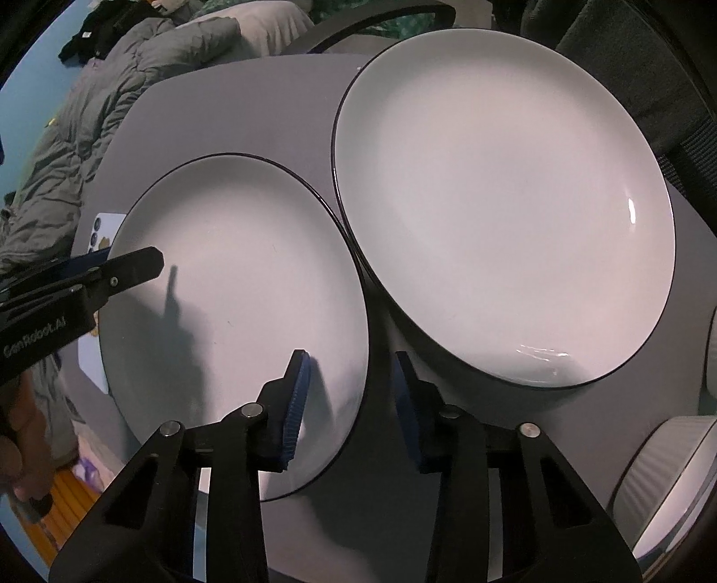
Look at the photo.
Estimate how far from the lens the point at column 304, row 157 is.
About 13.9 cm.

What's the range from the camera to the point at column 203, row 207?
I'd say 13.1 cm.

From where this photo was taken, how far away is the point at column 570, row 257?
Somewhere near 9.6 cm.

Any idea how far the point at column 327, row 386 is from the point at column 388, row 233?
They're about 6.9 cm apart.

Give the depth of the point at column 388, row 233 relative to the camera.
11.1 cm.

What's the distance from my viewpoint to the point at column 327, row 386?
About 11.4 cm from the camera.

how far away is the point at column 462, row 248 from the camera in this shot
That's 11.0 cm.

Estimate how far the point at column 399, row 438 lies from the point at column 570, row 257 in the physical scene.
Around 11.8 cm, point to point.

